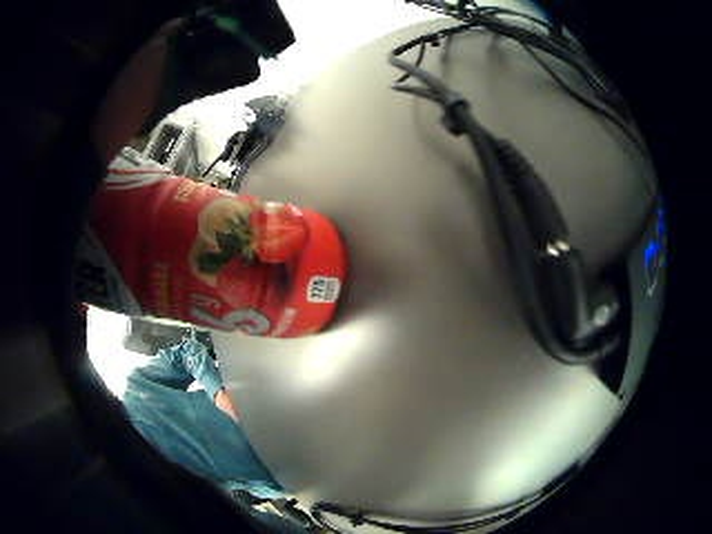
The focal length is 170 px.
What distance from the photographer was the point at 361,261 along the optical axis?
0.224 ft

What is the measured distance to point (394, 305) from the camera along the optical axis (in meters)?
0.060

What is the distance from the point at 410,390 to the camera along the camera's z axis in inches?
2.02

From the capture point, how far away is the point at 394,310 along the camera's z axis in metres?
0.060

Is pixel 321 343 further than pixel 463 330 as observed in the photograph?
Yes

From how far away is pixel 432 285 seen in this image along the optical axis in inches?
2.17

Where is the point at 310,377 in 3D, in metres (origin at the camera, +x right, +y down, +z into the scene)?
(-0.026, 0.062, 0.072)

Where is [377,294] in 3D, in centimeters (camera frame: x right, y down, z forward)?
(0.6, 1.5, 6.4)

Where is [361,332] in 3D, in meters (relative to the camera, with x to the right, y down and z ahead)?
(0.000, 0.031, 0.065)

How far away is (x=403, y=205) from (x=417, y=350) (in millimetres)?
54

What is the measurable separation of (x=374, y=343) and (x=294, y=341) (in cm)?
4.6

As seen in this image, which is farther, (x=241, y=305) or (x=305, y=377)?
(x=305, y=377)

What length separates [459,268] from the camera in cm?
5.2

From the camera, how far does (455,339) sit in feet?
0.160

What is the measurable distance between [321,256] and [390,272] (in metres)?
0.027

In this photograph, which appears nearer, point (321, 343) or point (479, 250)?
point (479, 250)

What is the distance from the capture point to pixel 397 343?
0.189 ft

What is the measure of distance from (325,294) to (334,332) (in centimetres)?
2.0

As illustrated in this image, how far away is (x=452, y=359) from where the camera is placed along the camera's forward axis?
48 mm
